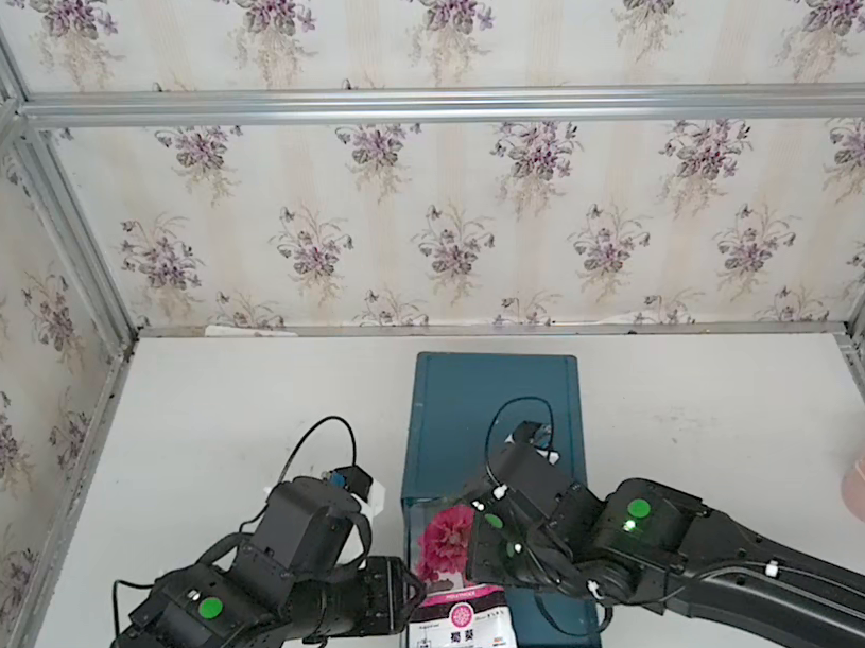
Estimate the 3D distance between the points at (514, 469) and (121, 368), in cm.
89.3
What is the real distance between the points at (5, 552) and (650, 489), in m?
0.820
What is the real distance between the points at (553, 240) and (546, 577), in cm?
68.5
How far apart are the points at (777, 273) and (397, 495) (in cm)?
74.9
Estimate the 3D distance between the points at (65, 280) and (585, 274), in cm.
76.4
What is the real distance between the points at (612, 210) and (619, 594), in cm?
74.2
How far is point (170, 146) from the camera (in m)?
1.019
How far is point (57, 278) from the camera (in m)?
1.091
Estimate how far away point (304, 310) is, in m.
1.223
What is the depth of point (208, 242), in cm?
113.5
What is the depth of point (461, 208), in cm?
111.0
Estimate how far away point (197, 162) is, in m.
1.043
